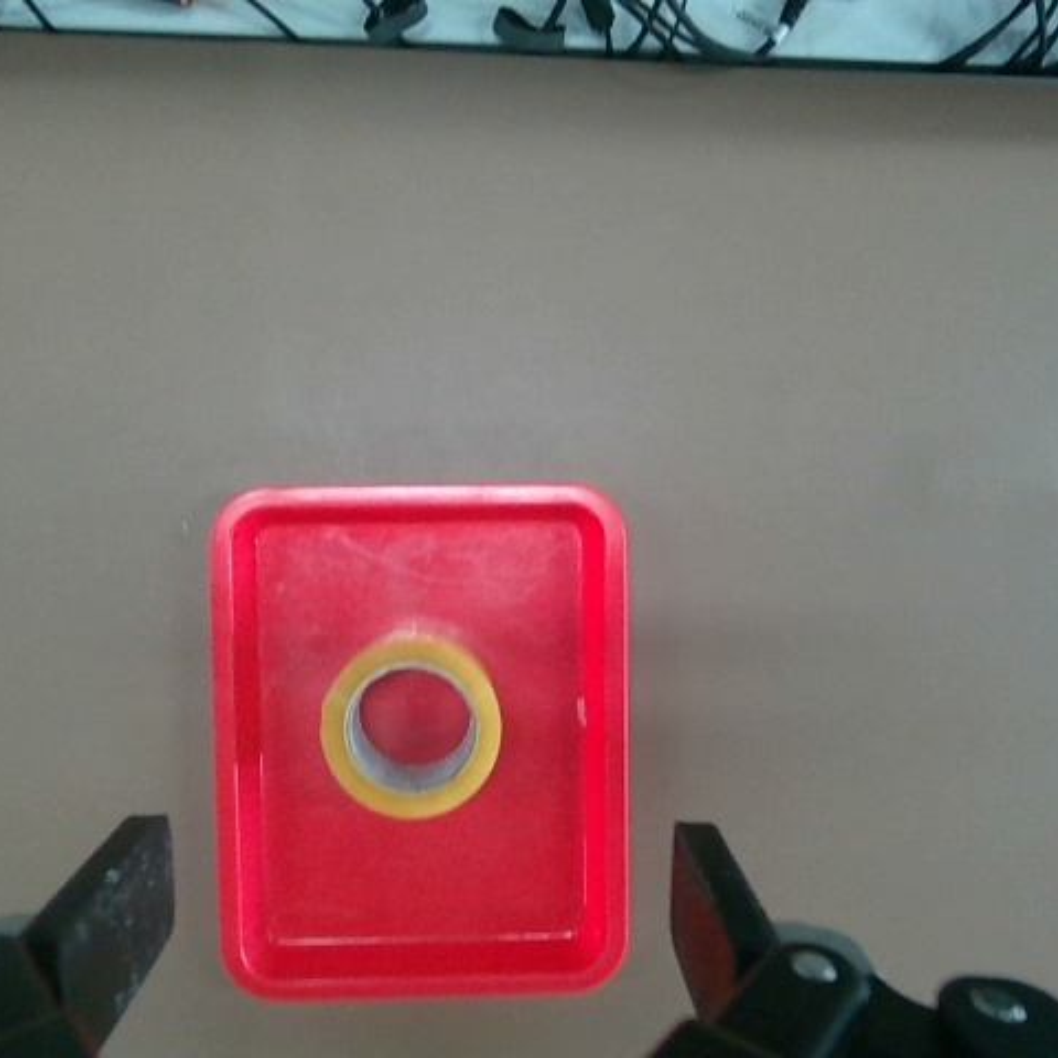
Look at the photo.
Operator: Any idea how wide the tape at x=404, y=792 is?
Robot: About 11.2 cm.
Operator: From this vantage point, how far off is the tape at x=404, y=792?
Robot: About 53.3 cm.
